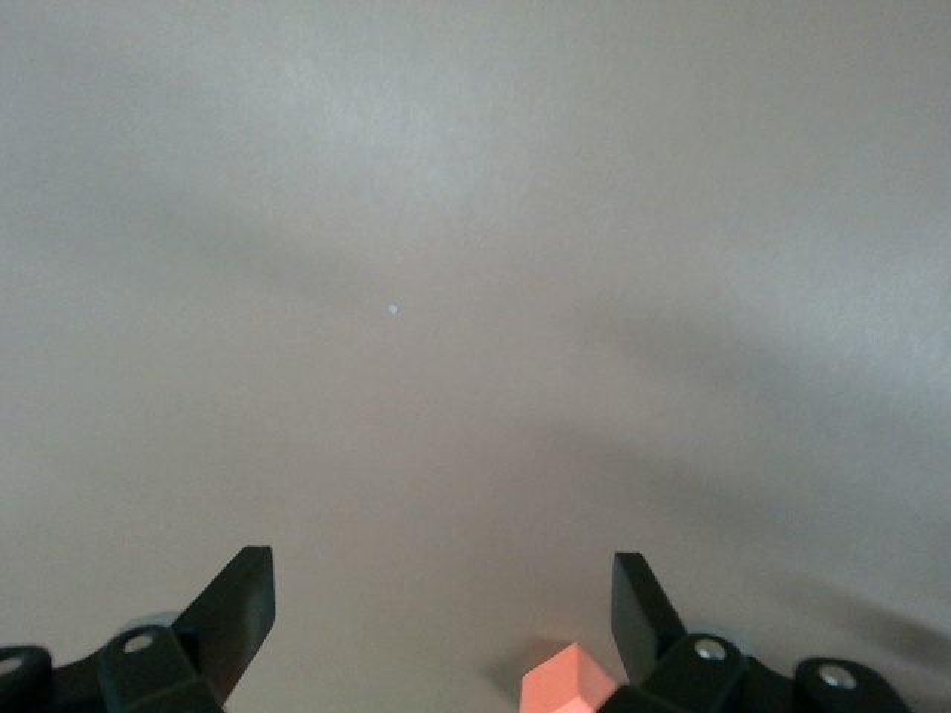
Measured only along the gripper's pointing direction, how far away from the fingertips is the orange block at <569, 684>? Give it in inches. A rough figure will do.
10 inches
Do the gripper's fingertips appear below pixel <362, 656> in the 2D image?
no
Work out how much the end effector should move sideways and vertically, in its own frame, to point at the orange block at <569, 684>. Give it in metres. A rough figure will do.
right by 0.08 metres, then down by 0.21 metres
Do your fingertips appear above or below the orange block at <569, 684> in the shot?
above
